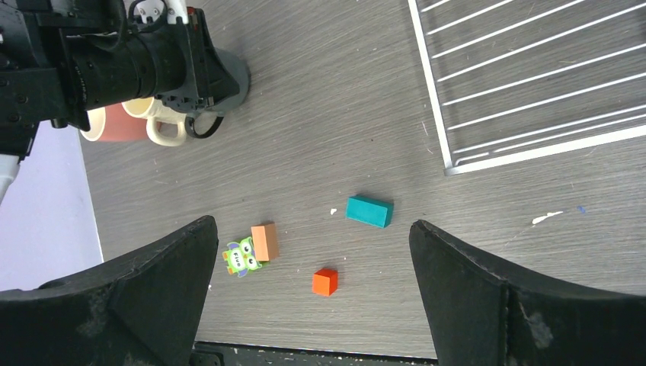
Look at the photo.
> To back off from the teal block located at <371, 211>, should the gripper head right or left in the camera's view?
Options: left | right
left
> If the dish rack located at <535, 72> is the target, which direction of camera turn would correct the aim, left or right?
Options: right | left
right
